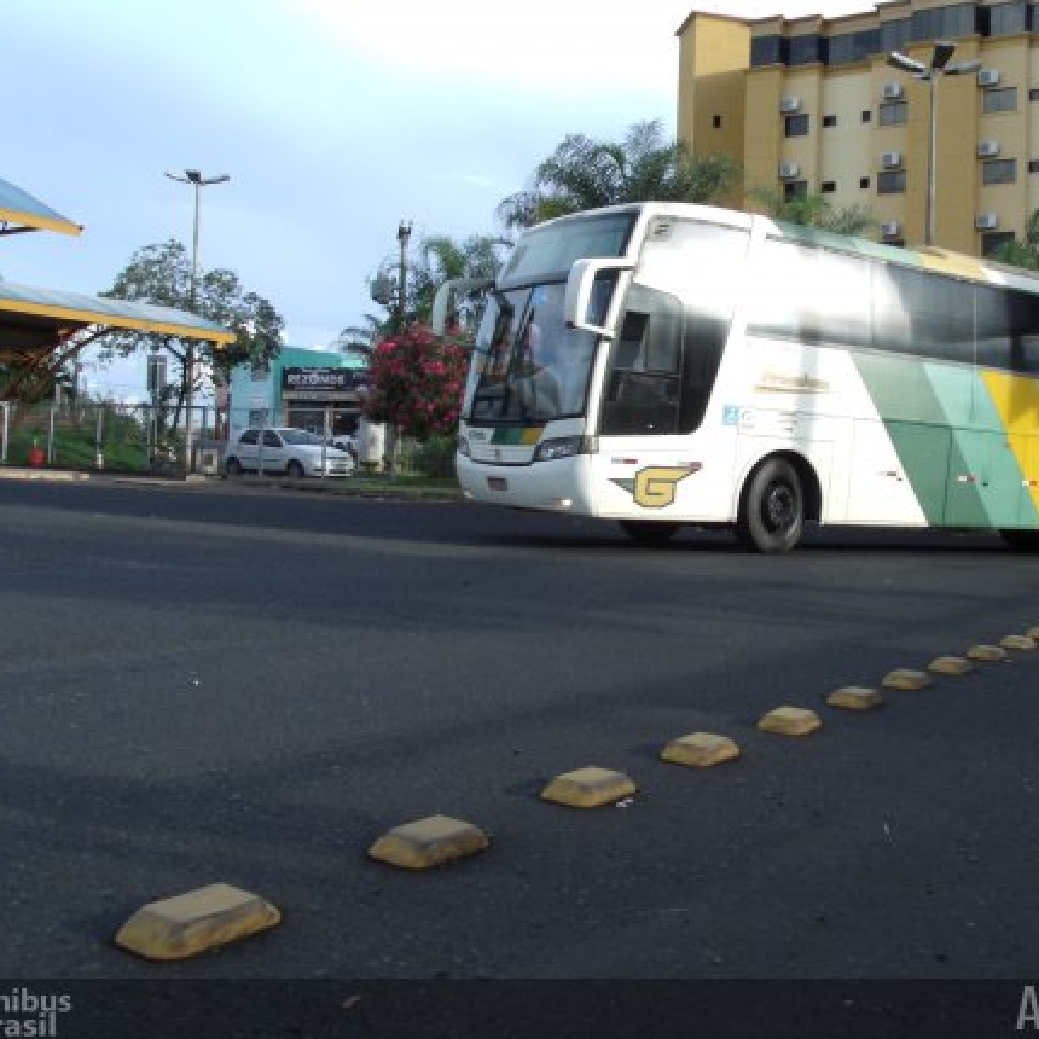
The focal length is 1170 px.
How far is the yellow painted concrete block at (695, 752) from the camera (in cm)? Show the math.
Opposite edges: (661, 751), (741, 751)
Physical size: about 26.6 cm
Apparent size = 741 - 661 = 80 px
Depth = focal length * physical size / apparent size = 1170 * 26.6 / 80 = 389.0 cm
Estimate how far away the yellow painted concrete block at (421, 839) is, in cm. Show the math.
Opposite edges: (372, 860), (480, 827)
Physical size: about 27.5 cm
Apparent size = sqrt((480 - 372)^2 + (860 - 827)^2) = 113 px
Depth = focal length * physical size / apparent size = 1170 * 27.5 / 113 = 284.7 cm
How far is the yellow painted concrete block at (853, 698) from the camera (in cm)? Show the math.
Opposite edges: (826, 698), (882, 698)
Physical size: about 23.2 cm
Apparent size = 882 - 826 = 56 px
Depth = focal length * physical size / apparent size = 1170 * 23.2 / 56 = 484.7 cm
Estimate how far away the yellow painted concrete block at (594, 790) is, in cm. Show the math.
Opposite edges: (540, 796), (633, 781)
Physical size: about 27.6 cm
Apparent size = sqrt((633 - 540)^2 + (796 - 781)^2) = 94 px
Depth = focal length * physical size / apparent size = 1170 * 27.6 / 94 = 343.5 cm
